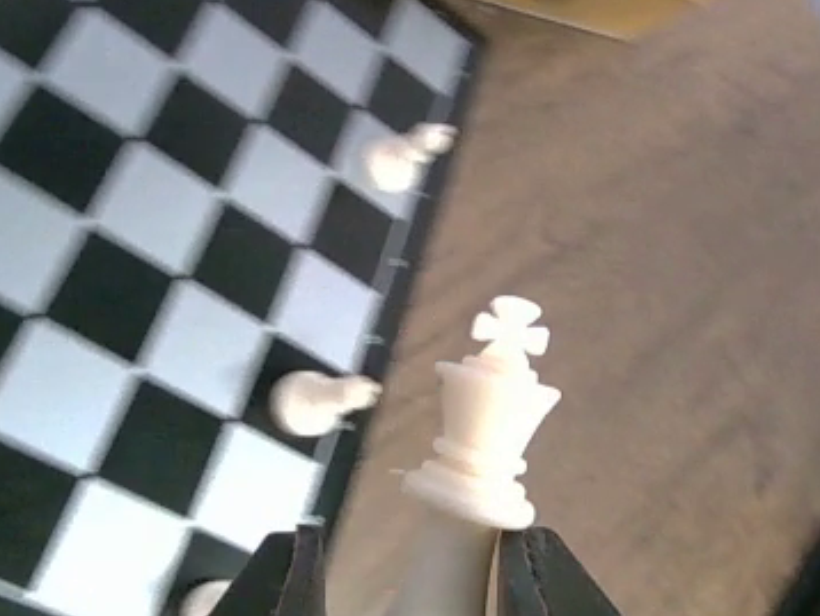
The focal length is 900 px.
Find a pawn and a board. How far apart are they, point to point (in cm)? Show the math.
Pawn: pixel (310, 399), depth ≈ 26.8 cm
Board: pixel (28, 99), depth ≈ 25.5 cm
Offset in the image plane ≈ 11.8 cm
Depth offset = 26.8 - 25.5 = 1.3 cm
Straight-line distance = sqrt(offset in the image plane^2 + depth offset^2) = sqrt(11.8^2 + 1.3^2) = 11.9 cm
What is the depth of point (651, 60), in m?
0.492
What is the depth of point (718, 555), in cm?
40.6
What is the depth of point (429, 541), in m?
0.089
